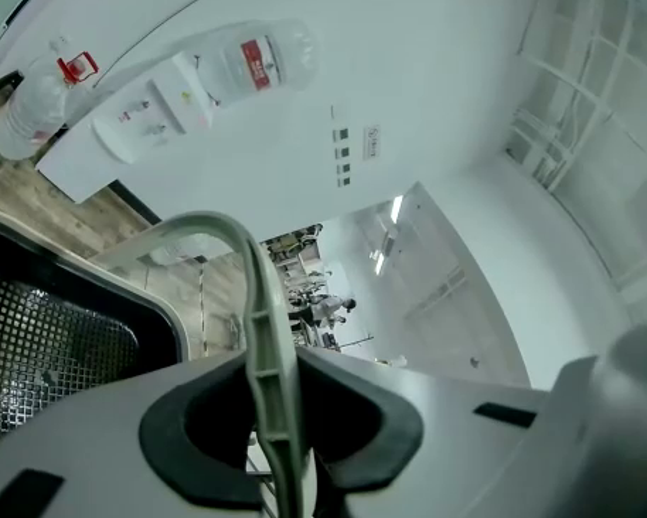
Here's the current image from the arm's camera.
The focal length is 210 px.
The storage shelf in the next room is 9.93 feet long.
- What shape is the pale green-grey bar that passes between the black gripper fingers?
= It is curved, like an arch.
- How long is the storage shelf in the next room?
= The storage shelf in the next room is 9.93 feet long.
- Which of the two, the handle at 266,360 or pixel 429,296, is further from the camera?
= pixel 429,296
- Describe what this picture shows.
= A tilted indoor view shows a gripper with black fingers around a curved handle, with clear plastic bottles, a white surface and a room with people in the background.
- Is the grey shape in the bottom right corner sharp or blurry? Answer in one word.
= Blurry
